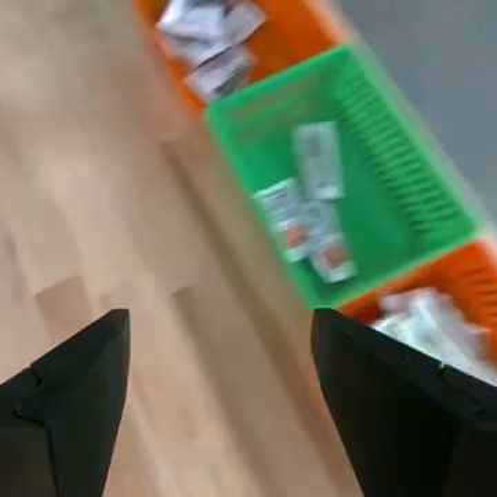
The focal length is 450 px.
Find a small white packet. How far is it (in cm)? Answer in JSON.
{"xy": [279, 199], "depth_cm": 32.6}
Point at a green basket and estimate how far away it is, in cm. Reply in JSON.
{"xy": [405, 216], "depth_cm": 30.9}
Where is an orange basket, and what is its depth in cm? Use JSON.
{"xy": [470, 275], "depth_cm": 27.0}
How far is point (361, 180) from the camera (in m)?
0.327
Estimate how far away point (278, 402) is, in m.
0.296
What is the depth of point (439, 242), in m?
0.284
